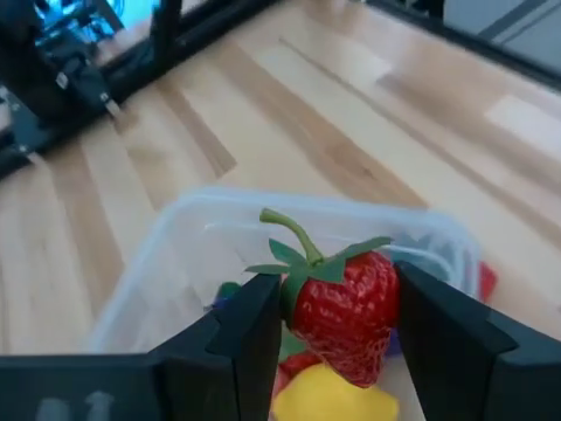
The distance from the camera to the box @ (x=192, y=211) is 0.22 metres.
Looking at the surface at (x=257, y=229) and the surface at (x=234, y=331), what sits nearer the lens is the surface at (x=234, y=331).
Comparing how far the surface at (x=21, y=229) and the surface at (x=336, y=384) are from the camera, the farther is the surface at (x=21, y=229).
